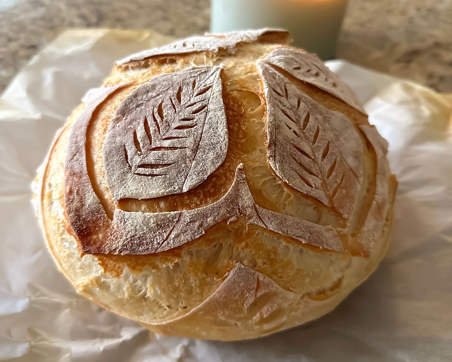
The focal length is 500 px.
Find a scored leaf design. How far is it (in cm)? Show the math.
Position in the image: (311, 145)
Edges: (260, 63), (353, 208)
Size in pixels = √((353 - 260)² + (208 - 63)²) = 172 px
Actual size ≈ 9.5 cm
Distance from the camera = focal length · actual size / size in pixels = 500 · 9.5 / 172 = 27.6 cm
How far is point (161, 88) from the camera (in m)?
0.285
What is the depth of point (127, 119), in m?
0.278
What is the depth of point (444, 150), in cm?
37.1
